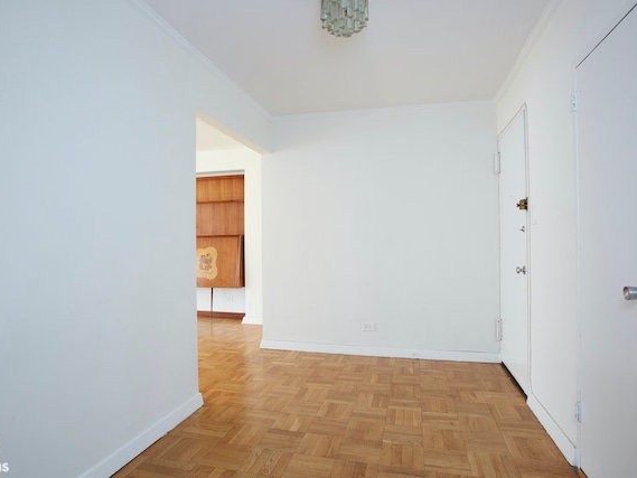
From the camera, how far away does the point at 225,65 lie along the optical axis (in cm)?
286

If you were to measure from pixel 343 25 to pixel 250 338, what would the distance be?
3567 millimetres

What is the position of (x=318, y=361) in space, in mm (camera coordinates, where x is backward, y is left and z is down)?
(-3668, 1, 1182)

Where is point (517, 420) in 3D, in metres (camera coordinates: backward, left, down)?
(-2.39, -1.26, 1.14)

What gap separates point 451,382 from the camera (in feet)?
10.1

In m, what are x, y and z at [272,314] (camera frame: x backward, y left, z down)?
(-4.10, 0.50, 0.81)

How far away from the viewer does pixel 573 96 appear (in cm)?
184

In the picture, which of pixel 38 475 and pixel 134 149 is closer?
pixel 38 475

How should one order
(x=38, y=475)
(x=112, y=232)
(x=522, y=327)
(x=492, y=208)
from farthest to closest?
(x=492, y=208), (x=522, y=327), (x=112, y=232), (x=38, y=475)

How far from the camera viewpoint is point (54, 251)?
1.61 m

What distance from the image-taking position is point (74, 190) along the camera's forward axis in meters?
1.71

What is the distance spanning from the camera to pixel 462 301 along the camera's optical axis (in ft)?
11.9

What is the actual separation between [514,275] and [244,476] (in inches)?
95.5

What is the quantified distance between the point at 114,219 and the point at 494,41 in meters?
2.61

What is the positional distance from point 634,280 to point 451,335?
2428mm

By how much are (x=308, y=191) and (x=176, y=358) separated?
2.19 meters

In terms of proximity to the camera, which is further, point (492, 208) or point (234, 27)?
point (492, 208)

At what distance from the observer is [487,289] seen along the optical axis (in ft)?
11.8

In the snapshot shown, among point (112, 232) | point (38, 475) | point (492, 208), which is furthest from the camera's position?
point (492, 208)

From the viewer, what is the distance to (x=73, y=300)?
1692mm

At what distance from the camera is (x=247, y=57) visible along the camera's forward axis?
2.75 meters

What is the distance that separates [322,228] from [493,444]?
2427 millimetres
